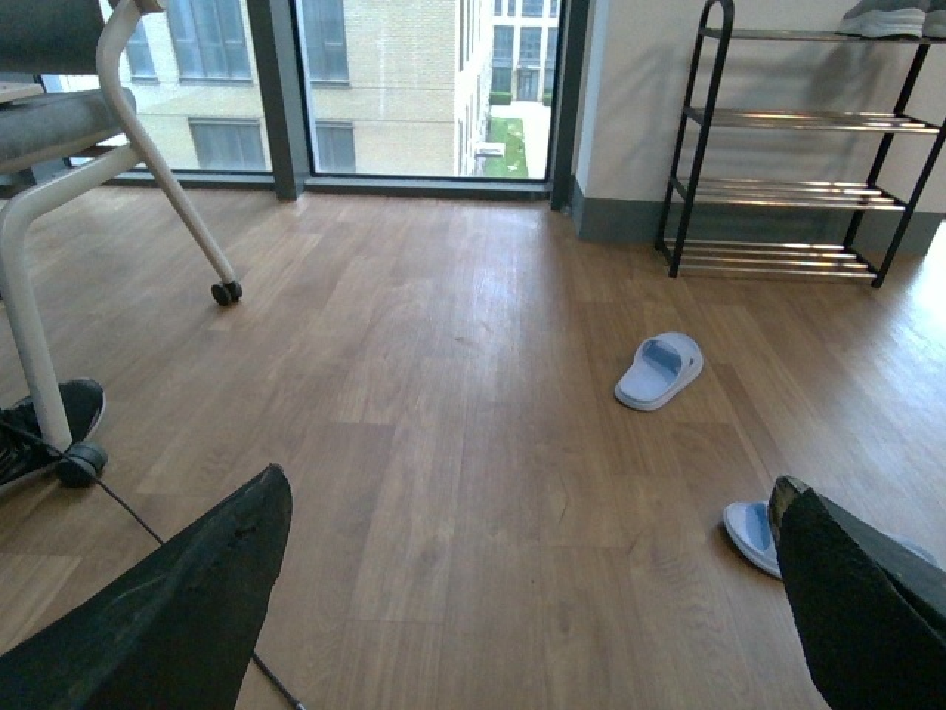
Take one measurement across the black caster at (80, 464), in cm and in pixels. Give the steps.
Actual size ≈ 5.1 cm
Opposite edges: (66, 450), (95, 479)
Size in the image = √((95 − 66)² + (479 − 450)²) = 41 px
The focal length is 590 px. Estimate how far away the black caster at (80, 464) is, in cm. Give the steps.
Distance from the camera = focal length × actual size ÷ size in the image = 590 × 5.1 ÷ 41 = 73.4 cm
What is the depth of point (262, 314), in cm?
118.0
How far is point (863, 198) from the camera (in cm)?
143.3
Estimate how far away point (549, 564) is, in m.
0.68
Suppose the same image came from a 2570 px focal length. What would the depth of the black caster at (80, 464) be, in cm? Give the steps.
Distance from the camera = focal length × actual size ÷ size in the image = 2570 × 5.1 ÷ 41 = 319.7 cm
